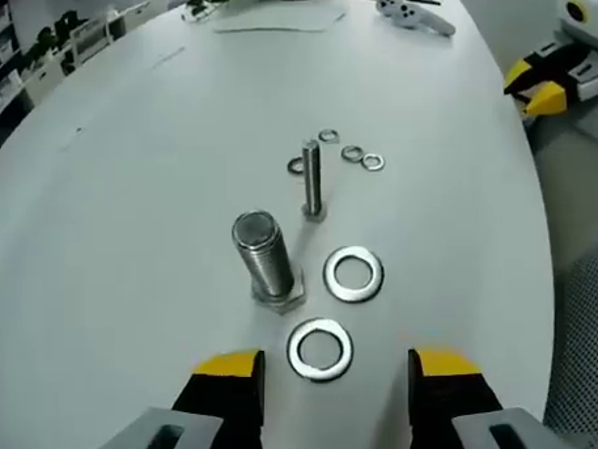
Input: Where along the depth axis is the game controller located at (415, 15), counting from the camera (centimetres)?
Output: about 40.2 cm
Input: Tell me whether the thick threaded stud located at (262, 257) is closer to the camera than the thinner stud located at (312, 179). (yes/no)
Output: yes
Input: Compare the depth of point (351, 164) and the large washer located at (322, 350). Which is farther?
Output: point (351, 164)
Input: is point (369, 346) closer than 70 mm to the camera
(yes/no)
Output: no
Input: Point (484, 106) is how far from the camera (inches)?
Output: about 10.3 in
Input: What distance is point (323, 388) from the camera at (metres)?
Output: about 0.130 m
